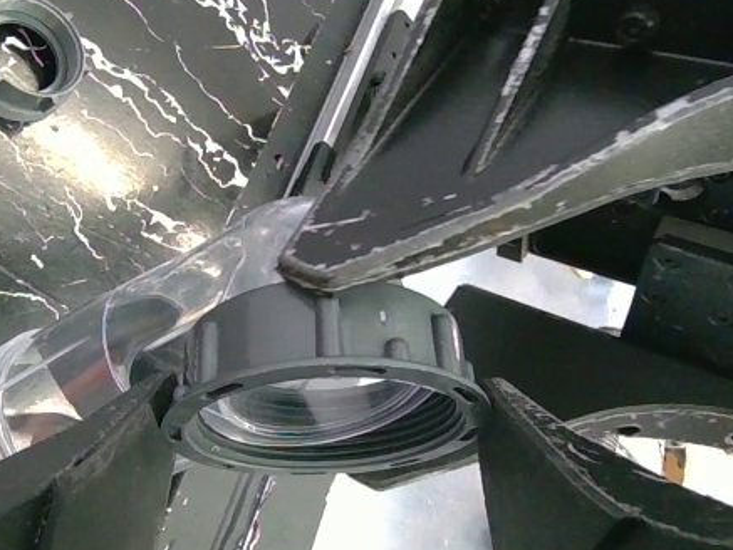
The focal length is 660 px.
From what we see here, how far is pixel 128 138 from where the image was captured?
0.38 meters

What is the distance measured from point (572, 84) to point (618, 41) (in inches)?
0.54

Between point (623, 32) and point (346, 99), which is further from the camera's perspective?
point (346, 99)

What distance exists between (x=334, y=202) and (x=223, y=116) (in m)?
0.34

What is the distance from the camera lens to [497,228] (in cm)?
11.7

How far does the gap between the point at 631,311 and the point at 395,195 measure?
10.3 cm

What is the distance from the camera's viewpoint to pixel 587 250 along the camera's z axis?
0.659ft

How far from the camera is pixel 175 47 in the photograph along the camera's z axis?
0.41 metres

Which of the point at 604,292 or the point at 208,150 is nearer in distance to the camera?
the point at 208,150

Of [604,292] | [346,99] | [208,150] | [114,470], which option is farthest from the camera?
[604,292]

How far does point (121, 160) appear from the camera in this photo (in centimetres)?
37.8

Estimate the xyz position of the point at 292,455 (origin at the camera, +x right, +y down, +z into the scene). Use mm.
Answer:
(-17, 42, 151)

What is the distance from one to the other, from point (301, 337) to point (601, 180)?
0.06m

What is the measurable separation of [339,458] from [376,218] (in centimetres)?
6.3

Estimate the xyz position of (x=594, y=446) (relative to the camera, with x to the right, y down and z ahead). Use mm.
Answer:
(35, 27, 102)

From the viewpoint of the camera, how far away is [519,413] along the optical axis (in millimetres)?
118

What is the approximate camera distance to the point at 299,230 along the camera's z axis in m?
0.12

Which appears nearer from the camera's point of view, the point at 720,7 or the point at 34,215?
the point at 720,7

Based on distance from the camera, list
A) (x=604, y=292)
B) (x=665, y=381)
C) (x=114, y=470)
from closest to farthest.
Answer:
1. (x=114, y=470)
2. (x=665, y=381)
3. (x=604, y=292)

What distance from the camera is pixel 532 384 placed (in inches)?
7.36

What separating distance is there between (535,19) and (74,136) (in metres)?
0.30

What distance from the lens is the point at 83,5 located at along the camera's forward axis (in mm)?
371

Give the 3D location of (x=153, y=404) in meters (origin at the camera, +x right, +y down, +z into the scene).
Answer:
(-0.041, 0.025, 0.122)
